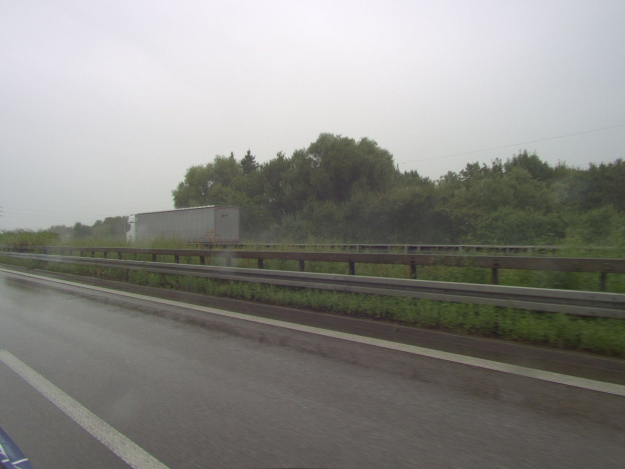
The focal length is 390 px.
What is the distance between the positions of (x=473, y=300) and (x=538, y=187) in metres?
36.4

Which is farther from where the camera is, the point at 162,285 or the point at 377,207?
the point at 377,207

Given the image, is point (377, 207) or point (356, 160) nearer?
point (377, 207)

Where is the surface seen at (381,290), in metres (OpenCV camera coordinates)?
(1.20, 0.95, 6.91)

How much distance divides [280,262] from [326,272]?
6.67 ft

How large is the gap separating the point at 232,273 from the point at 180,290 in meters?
2.35

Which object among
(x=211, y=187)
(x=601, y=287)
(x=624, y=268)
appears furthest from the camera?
(x=211, y=187)

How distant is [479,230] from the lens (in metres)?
28.3

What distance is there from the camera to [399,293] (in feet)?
22.0

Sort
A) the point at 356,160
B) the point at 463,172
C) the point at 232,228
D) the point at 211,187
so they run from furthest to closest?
the point at 463,172
the point at 211,187
the point at 356,160
the point at 232,228

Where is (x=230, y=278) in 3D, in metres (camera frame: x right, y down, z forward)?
(-2.04, 1.06, 9.58)

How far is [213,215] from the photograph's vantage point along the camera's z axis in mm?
31519

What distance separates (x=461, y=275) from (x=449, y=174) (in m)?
77.3

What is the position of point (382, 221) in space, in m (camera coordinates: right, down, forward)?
(5.92, -1.13, 33.39)

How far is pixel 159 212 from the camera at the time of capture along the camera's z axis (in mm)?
36844

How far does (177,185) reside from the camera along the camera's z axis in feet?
210

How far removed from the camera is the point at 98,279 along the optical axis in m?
13.9

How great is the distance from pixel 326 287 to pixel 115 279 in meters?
9.31

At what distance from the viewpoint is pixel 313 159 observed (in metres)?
50.6

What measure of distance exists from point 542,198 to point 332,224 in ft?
60.0

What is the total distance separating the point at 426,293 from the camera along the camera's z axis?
251 inches

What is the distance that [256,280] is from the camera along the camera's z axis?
29.6 feet

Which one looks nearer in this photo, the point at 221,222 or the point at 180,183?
the point at 221,222
